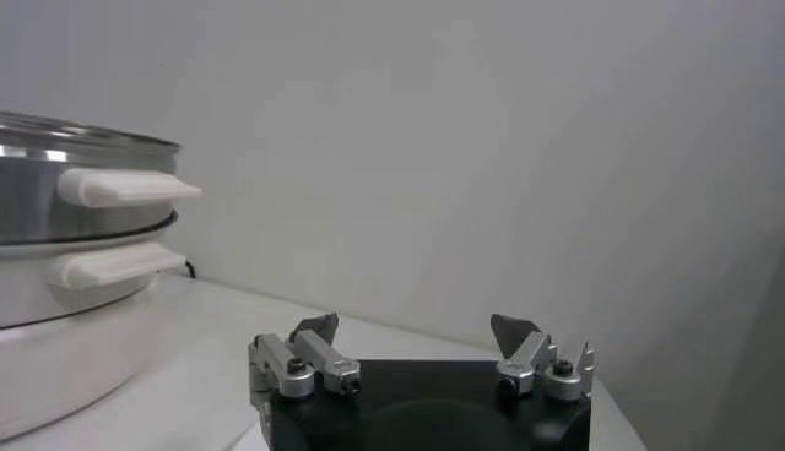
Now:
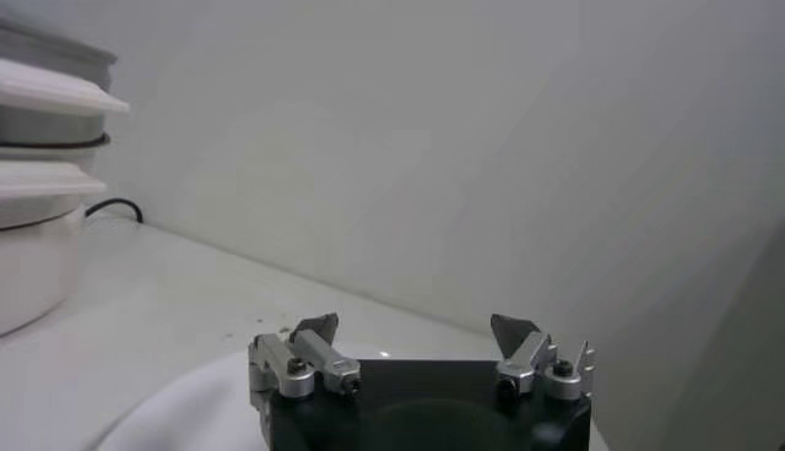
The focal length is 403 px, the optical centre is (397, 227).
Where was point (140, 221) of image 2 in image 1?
[193, 276]
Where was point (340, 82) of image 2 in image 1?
[363, 135]
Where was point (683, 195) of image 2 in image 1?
[696, 207]
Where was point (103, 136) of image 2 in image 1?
[172, 213]
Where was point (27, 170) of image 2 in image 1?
[128, 255]
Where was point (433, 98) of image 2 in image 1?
[450, 141]
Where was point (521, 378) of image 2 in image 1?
on the gripper
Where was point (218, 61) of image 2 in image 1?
[253, 128]
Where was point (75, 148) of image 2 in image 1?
[156, 229]
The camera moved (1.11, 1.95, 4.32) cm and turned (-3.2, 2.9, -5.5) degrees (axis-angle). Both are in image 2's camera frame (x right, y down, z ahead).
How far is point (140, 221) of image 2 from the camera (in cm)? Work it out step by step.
In image 1: (193, 276)
Lens distortion: small
Without the rotation = (193, 276) rotated by (3.2, -2.9, 5.5) degrees = (165, 233)
Disparity in x = 165 − 140 = 25 px
Pixels from centre = 165 − 397 = -232 px
Depth = (focal length × move right − pixels from centre × move ahead) / disparity = (403 × 1.11 − (-232) × 4.32) / 25 = (447.33 − (-1002.24)) / 25 = 1449.57 / 25 = 58.0 cm
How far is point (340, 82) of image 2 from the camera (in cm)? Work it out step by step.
In image 1: (363, 135)
Lens distortion: small
Without the rotation = (363, 135) rotated by (3.2, -2.9, 5.5) degrees = (352, 107)
Disparity in y = 107 − 82 = 25 px
Pixels from centre = 107 − 227 = -120 px
Depth = (focal length × move down − pixels from centre × move ahead) / disparity = (403 × 1.95 − (-120) × 4.32) / 25 = (785.85 − (-518.4)) / 25 = 1304.25 / 25 = 52.2 cm
